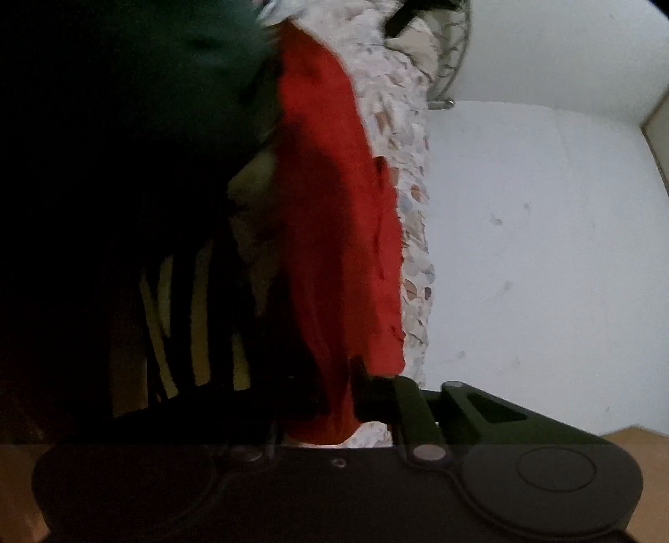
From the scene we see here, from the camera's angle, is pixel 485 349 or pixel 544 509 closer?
pixel 544 509

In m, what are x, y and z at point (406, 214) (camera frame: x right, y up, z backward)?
(0.189, 0.204, -0.841)

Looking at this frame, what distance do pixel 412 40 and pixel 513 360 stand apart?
1643 mm

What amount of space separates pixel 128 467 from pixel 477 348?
1.780 m

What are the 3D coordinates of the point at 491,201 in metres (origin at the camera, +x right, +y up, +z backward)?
(0.949, 0.535, -1.724)

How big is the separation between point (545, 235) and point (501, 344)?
29.05 inches

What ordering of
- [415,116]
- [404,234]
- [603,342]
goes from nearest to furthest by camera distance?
[404,234] → [415,116] → [603,342]

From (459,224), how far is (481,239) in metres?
0.161

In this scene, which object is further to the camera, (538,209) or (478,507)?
(538,209)

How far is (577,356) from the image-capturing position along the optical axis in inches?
56.46

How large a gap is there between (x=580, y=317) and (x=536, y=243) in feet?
1.767

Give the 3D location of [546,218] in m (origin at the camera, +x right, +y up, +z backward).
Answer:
(1.315, 0.436, -1.624)

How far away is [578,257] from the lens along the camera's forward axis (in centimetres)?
153.2

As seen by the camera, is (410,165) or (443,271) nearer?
(410,165)

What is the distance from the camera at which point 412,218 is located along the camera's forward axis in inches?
33.57

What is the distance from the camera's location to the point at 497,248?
65.72 inches

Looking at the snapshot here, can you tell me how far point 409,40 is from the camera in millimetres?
843

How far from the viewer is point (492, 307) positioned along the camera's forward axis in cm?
162.0

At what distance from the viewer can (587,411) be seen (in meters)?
1.339

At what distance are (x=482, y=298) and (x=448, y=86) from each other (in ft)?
4.739

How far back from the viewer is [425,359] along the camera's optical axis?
5.406 feet

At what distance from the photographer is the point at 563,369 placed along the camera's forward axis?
1.444 metres

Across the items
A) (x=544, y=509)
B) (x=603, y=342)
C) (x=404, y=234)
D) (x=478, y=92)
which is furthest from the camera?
(x=478, y=92)
